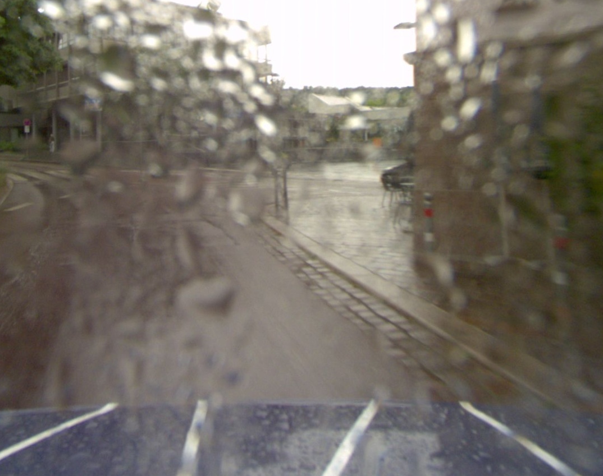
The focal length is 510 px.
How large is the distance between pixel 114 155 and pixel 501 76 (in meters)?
35.7

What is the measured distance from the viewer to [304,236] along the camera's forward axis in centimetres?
885

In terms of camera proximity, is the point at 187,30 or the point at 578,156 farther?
the point at 187,30

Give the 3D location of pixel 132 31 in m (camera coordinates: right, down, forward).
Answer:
(-15.86, -19.10, 43.52)

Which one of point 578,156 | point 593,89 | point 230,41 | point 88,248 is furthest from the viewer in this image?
point 230,41

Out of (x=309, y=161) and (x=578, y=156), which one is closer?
(x=578, y=156)

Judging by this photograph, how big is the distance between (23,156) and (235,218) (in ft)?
121

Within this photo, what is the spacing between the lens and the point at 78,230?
31.8ft

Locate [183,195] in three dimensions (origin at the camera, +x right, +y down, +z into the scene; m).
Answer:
(-3.99, -1.33, 16.49)

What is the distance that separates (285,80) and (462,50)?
95.0 feet

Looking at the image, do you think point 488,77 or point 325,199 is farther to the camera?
point 325,199

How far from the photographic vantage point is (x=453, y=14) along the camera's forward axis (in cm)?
650

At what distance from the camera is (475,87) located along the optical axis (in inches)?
255

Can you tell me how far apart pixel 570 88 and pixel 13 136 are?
58.9 metres

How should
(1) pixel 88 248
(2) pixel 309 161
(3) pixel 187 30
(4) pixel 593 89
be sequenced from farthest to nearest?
(3) pixel 187 30 → (2) pixel 309 161 → (1) pixel 88 248 → (4) pixel 593 89

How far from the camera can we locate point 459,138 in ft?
22.0

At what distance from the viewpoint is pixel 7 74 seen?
1372 centimetres

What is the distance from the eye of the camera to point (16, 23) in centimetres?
1357

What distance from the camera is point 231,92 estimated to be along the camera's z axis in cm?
4973

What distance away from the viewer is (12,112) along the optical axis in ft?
169

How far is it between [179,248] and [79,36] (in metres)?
41.1

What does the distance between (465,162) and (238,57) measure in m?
48.9

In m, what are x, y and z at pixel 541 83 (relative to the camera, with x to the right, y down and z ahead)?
(2.63, -1.78, 6.19)
